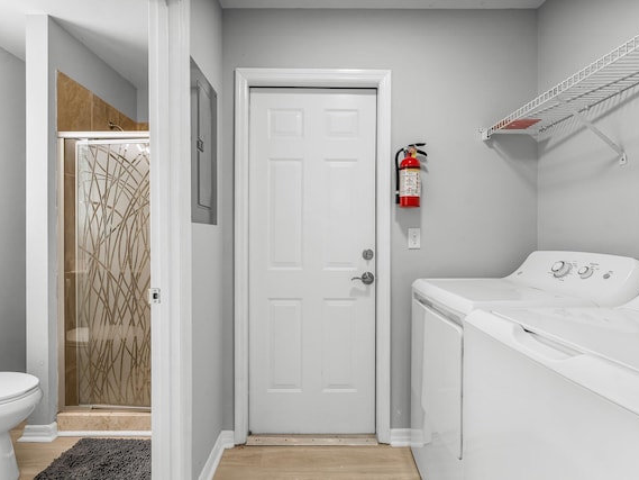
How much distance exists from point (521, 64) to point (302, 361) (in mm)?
2068

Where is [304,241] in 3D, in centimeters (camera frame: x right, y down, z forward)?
(-8, 1, 236)

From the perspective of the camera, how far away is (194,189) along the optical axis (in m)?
1.73

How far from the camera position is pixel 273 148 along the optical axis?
7.69ft

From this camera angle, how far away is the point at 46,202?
7.62 ft

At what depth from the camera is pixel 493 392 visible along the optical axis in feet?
3.92

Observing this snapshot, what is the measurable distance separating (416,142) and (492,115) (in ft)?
1.48

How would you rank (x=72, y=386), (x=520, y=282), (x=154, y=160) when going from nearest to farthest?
(x=154, y=160), (x=520, y=282), (x=72, y=386)

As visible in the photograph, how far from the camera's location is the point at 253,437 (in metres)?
2.32

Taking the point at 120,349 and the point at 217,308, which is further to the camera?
the point at 120,349

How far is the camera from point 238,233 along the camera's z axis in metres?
2.26

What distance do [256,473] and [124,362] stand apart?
113 cm

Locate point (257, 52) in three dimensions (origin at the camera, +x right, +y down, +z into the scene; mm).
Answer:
(-342, -1036, 2274)

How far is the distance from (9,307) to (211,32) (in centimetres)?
227

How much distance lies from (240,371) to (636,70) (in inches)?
86.6

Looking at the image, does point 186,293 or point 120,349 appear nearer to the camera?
point 186,293

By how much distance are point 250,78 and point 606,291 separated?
1.93 metres

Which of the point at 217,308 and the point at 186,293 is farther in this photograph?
the point at 217,308

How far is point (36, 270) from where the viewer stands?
2313mm

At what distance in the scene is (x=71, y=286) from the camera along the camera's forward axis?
2.50m

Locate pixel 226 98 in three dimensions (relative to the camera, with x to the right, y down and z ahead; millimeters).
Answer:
(-514, -778, 2259)

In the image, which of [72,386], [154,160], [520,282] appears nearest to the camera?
[154,160]

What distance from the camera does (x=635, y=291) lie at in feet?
4.82
